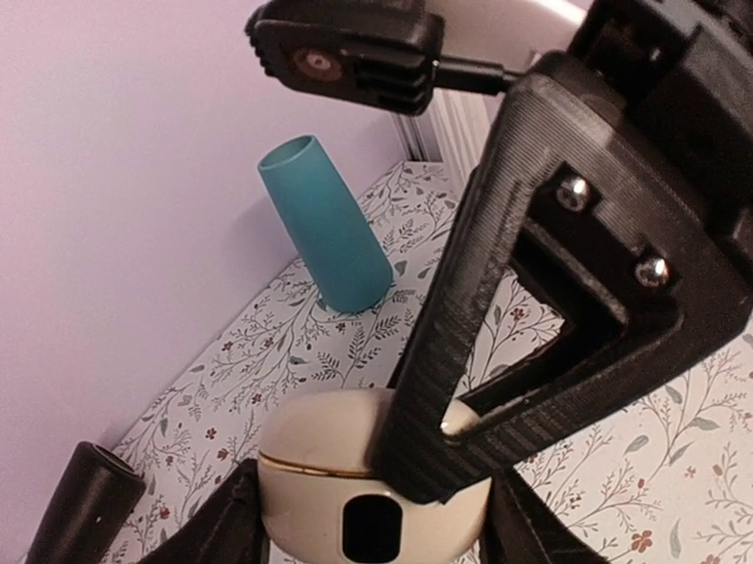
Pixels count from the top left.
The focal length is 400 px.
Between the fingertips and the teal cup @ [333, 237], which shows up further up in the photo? the teal cup @ [333, 237]
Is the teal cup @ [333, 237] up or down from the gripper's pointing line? down
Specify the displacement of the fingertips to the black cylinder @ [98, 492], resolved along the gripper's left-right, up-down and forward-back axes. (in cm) 30.3 left, then 26.8 down, then 12.8 forward
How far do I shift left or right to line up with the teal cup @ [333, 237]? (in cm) 4.5 left
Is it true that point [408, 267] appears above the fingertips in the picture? yes
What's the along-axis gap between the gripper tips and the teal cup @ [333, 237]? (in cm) 35.2
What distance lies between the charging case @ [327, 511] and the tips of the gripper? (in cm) 2.2
